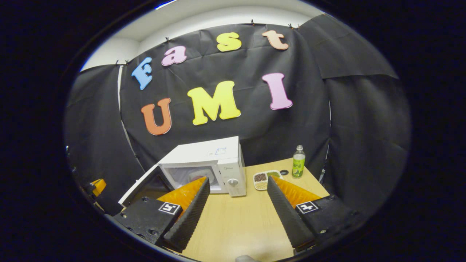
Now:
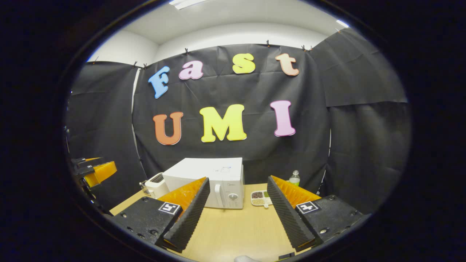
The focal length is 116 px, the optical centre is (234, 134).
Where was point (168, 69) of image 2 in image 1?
[150, 59]
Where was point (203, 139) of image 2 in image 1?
[194, 122]
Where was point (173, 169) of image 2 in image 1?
[167, 157]
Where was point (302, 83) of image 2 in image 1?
[294, 56]
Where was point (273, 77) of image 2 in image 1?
[261, 51]
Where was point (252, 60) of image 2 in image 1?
[237, 38]
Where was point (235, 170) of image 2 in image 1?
[231, 151]
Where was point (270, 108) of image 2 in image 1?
[262, 81]
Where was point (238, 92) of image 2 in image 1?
[226, 69]
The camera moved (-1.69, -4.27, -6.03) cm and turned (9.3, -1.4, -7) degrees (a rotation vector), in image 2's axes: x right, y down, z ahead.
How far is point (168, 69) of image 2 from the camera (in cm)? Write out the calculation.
In image 1: (150, 59)
Lens distortion: too large to triangulate
Depth ≈ 76.1 cm
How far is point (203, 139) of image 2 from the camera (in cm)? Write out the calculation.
In image 1: (194, 122)
Lens distortion: small
Corrected for the turn = (194, 122) rotated by (-9.3, 1.4, 7) degrees = (198, 136)
Shift in x = 198 − 203 = -5 px, too small to triangulate
Depth ≈ 90.6 cm
